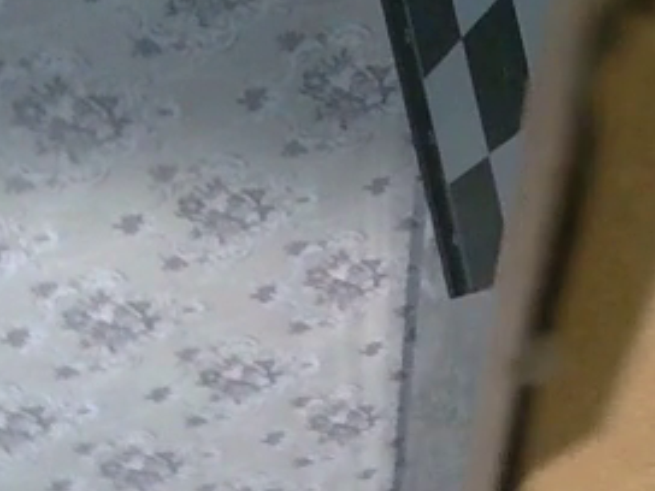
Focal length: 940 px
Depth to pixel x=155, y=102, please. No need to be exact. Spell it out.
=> Forty-five centimetres.
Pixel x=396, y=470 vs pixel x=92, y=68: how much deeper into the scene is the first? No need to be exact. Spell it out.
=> Twenty-one centimetres.
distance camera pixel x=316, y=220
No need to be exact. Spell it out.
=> Fifty-two centimetres.
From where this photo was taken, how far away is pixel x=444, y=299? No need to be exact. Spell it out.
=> Forty-nine centimetres.
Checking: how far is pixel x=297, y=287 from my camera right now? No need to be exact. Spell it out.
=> Fifty-four centimetres.
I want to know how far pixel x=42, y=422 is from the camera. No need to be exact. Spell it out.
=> Fifty-four centimetres.
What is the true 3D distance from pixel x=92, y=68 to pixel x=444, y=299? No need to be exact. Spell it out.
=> Twenty centimetres.
